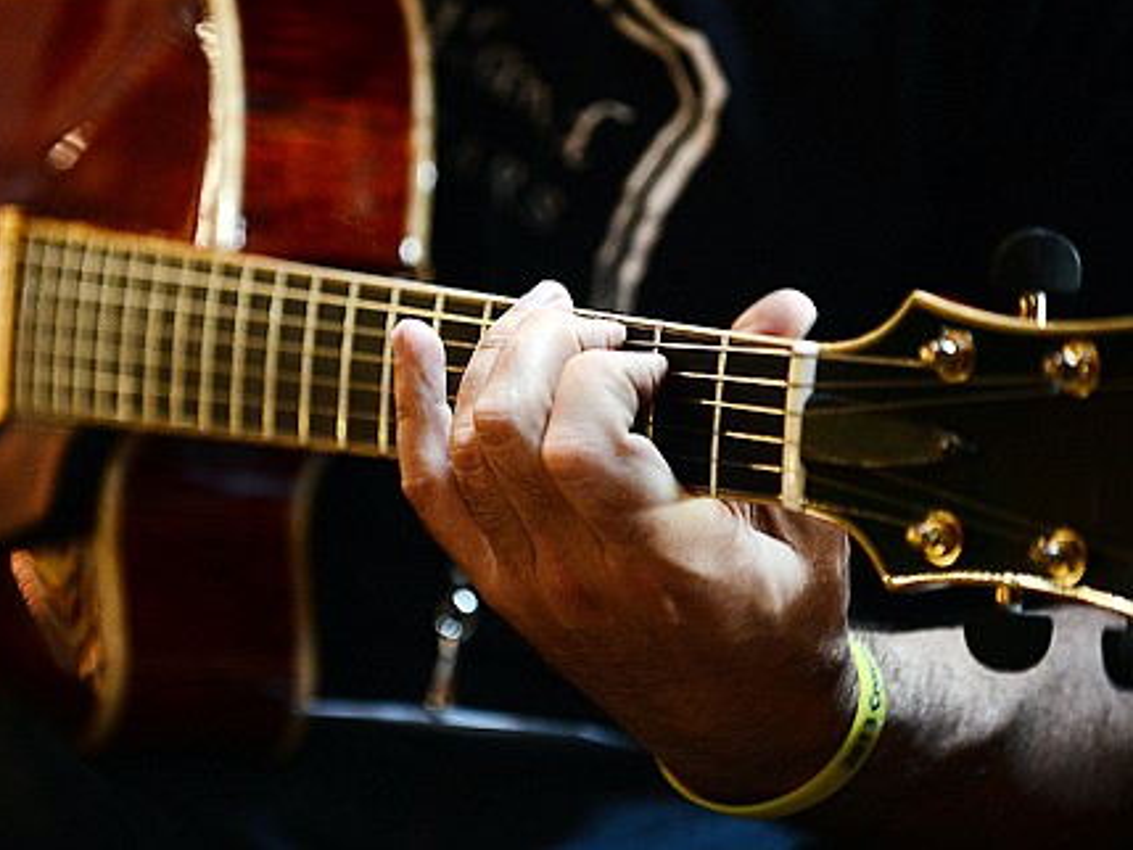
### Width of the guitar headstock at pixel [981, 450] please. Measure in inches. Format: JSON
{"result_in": 4.3}

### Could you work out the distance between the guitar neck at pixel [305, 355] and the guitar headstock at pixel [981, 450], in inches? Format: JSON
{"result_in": 13.1}

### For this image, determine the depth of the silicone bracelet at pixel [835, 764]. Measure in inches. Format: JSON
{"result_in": 47.4}

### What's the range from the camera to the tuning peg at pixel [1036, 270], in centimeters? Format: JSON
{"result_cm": 108.3}

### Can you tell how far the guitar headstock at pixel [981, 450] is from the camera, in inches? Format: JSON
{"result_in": 42.8}

